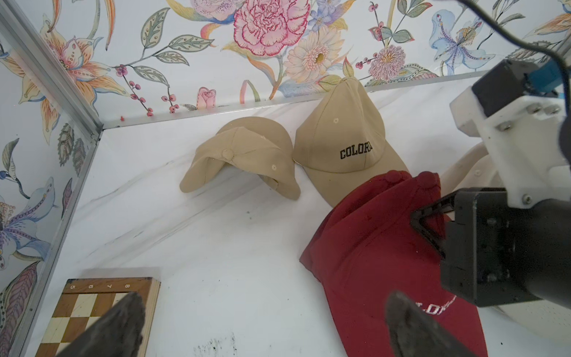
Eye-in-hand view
camera range to the folded tan cap near (244, 154) - 35.0 cm.
point (125, 267) z-depth - 36.2 cm.
the lettered tan cap near (340, 134) range from camera - 41.5 cm.
camera range to point (57, 287) - 34.1 cm.
point (180, 178) compared to point (542, 101), nearer - Point (542, 101).
measured depth of point (448, 174) - 40.6 cm.
